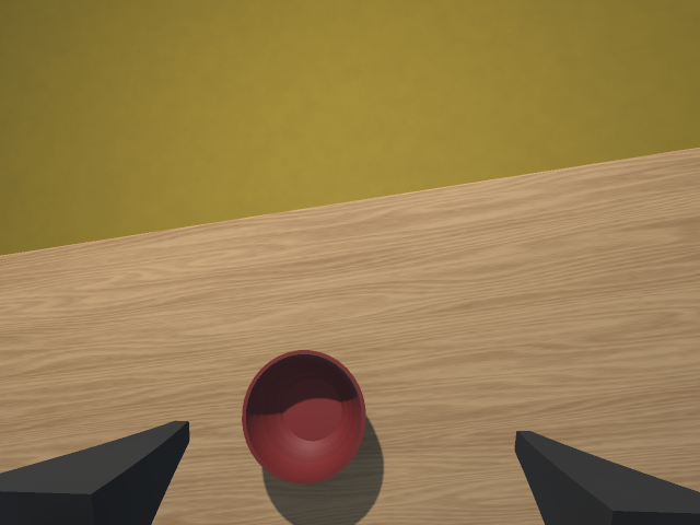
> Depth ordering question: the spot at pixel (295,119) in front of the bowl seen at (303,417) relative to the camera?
no
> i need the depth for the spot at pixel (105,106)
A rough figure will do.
61 in
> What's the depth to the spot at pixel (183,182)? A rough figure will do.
57 in
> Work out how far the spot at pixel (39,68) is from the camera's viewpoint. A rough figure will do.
64 in
